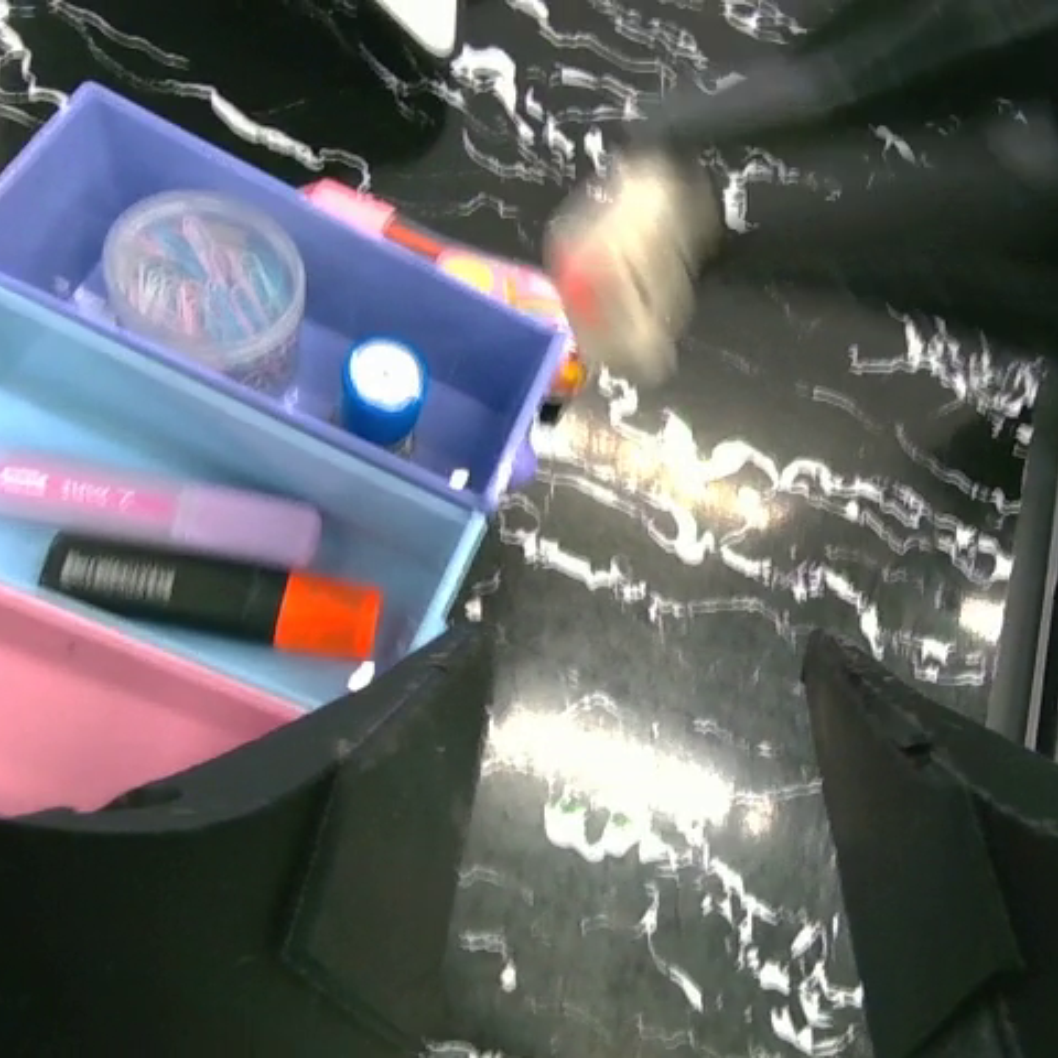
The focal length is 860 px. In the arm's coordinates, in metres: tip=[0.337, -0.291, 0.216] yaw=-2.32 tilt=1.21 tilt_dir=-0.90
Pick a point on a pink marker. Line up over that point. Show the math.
Pink marker: pixel (212, 519)
Going straight down, the gripper lands at: (459, 737)
Offset right in the picture ≈ -0.093 m
Offset up in the picture ≈ 0.066 m
Picture right, in the arm's axes = (cos(yaw), sin(yaw)) = (cos(-2.32), sin(-2.32)) = (-0.681, -0.732)
Picture up, in the arm's axes = (-sin(yaw), cos(yaw)) = (0.732, -0.681)
Move = offset right * picture right + offset up * picture up = -0.093 * (-0.681, -0.732) + 0.066 * (0.732, -0.681) = (0.112, 0.023) m
Goal = tip + move = (0.337, -0.291) + (0.112, 0.023) = (0.449, -0.268) m
Distance to move = sqrt(0.112^2 + 0.023^2) = 0.114 m
Lined up already (within 0.02 m)? 0.114 >= 0.02, so no
